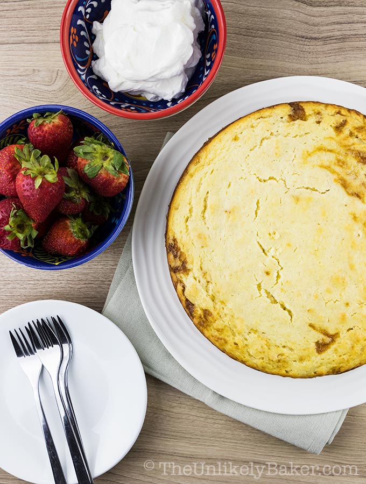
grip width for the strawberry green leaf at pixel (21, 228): 2.4 centimetres
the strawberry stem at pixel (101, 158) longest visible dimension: 4.6 centimetres
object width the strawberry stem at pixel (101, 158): 2.8 centimetres
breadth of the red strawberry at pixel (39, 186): 3.7 centimetres
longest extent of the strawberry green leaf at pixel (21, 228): 3.5 centimetres
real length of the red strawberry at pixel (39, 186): 5.5 centimetres
